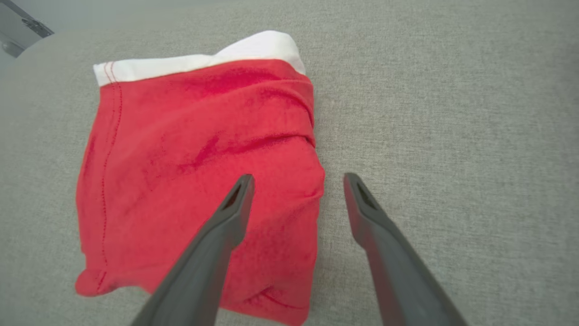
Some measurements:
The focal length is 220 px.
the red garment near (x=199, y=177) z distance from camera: 0.135 m.
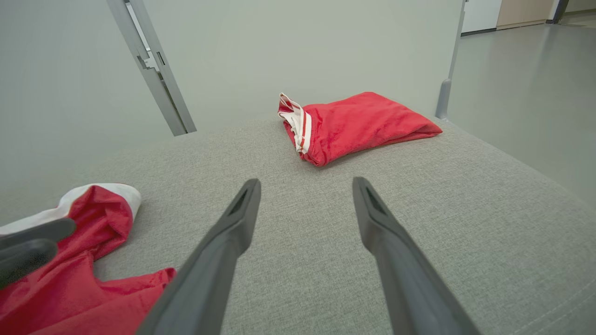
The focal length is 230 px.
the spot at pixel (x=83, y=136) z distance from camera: 0.687 m.
